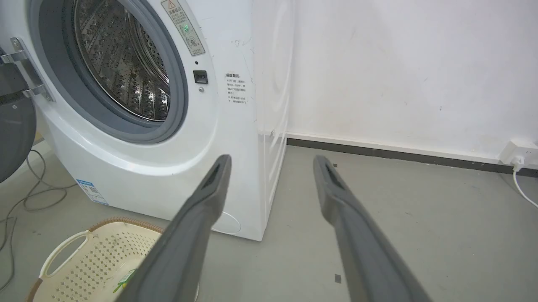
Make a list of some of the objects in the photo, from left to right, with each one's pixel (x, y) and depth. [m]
- beige plastic laundry basket: [112, 248], 0.530 m
- white washing machine: [137, 100], 0.602 m

